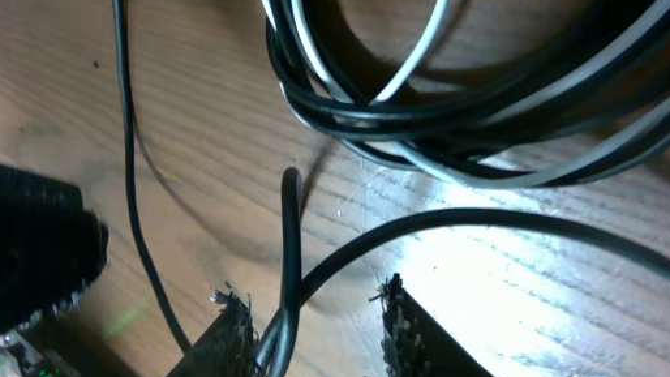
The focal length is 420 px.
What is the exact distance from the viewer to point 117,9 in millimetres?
187

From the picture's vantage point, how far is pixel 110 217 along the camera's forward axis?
0.843ft

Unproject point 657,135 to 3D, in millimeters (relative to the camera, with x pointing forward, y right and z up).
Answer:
(104, 76, 13)

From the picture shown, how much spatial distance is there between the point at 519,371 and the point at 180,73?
0.176m

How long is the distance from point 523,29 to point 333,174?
78 millimetres

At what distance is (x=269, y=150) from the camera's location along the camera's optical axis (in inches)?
6.75

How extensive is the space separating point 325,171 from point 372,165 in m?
0.020

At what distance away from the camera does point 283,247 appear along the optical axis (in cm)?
18.7

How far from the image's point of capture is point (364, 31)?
0.134m

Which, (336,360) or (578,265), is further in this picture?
(336,360)

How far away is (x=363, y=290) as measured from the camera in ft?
0.565

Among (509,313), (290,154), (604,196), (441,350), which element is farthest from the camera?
(290,154)

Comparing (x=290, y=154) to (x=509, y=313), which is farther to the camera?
(x=290, y=154)

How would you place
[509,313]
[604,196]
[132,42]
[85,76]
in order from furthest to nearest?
[85,76] → [132,42] → [509,313] → [604,196]

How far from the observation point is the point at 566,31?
108 mm

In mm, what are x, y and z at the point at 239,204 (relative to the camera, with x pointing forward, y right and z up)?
(192, -44, -7)

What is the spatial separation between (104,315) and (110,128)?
0.166 metres

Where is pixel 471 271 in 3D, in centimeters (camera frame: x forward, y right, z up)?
(14.5, 4.5, -2.8)

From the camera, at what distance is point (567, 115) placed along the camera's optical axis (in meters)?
0.114

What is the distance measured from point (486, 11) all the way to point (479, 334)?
0.106 metres

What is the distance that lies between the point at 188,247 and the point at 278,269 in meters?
0.062

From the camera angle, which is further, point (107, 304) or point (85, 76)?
point (107, 304)

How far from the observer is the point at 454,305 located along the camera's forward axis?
0.153 metres
